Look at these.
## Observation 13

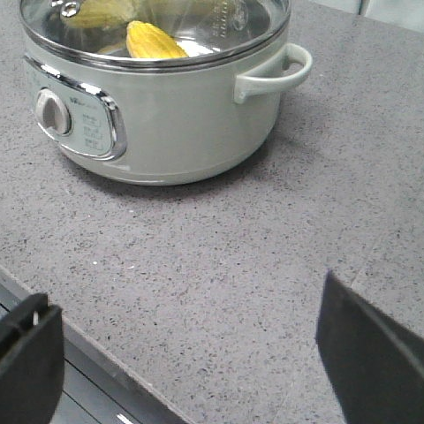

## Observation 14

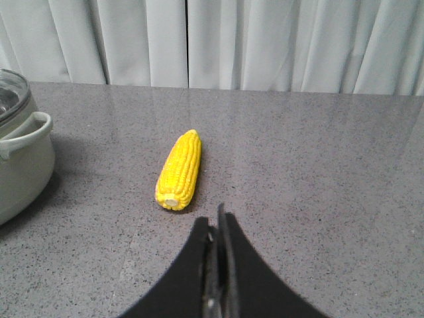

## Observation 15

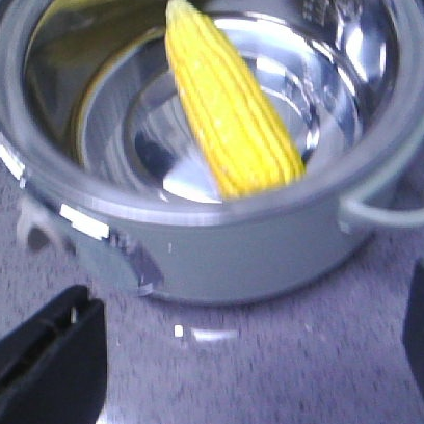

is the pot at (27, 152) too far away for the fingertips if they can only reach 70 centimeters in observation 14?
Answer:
No
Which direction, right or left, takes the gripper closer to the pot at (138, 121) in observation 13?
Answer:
Left
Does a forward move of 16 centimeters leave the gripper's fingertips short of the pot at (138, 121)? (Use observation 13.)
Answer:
Yes
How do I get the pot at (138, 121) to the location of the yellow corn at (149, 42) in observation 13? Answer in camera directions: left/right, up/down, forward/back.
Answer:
Right 0.3 centimeters, up 9.6 centimeters and forward 9.2 centimeters
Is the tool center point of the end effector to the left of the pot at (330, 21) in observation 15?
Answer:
Yes
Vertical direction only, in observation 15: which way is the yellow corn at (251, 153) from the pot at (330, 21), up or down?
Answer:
Down
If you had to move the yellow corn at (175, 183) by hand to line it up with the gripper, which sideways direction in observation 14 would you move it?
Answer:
Right
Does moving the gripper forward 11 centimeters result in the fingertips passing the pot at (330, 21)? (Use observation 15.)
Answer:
No
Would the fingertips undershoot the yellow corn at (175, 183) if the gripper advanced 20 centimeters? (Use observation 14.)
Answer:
Yes
